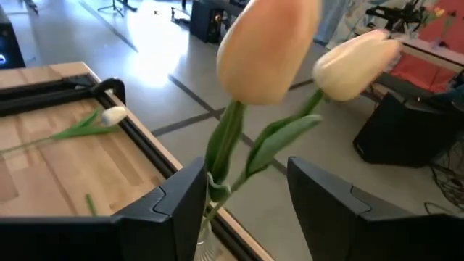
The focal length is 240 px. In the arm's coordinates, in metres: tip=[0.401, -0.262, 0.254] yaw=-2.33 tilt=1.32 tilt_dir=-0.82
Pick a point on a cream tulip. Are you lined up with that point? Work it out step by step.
Cream tulip: pixel (350, 66)
Spot straight below the gripper: below the picture
Gap right in the picture ≈ 0.051 m
Gap up in the picture ≈ 0.051 m
Picture right, in the arm's axes = (cos(yaw), sin(yaw)) = (cos(-2.33), sin(-2.33)) = (-0.688, -0.725)
Picture up, in the arm's axes = (-sin(yaw), cos(yaw)) = (0.725, -0.688)
Move = gap right × picture right + gap up × picture up = 0.051 × (-0.688, -0.725) + 0.051 × (0.725, -0.688) = (0.002, -0.072) m
New position = tip + move = (0.401, -0.262) + (0.002, -0.072) = (0.403, -0.334) m
Distance to move = √(0.002² + (-0.072)²) = 0.072 m
Lined up (within 0.02 m)? 0.072 ≥ 0.02, so no
